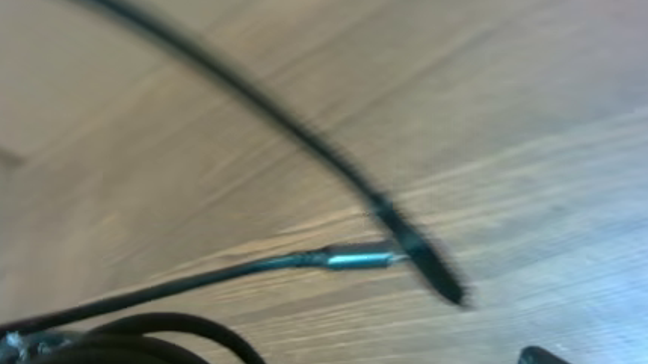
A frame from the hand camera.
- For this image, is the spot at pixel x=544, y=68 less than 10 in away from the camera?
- no
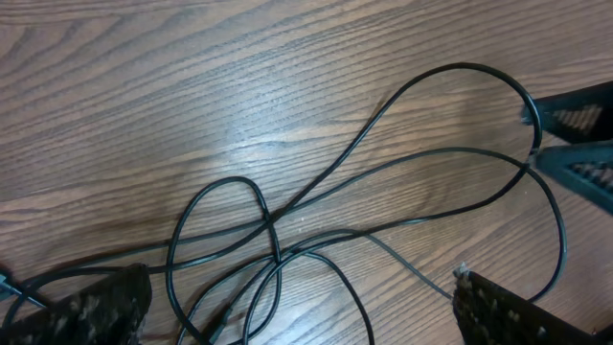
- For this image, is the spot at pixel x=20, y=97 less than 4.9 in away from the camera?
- no
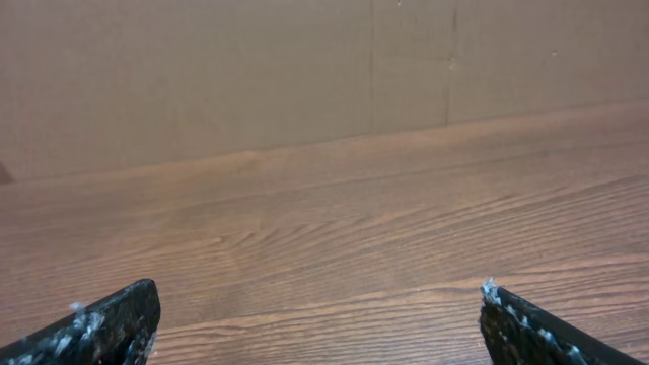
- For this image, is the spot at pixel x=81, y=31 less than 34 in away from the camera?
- yes
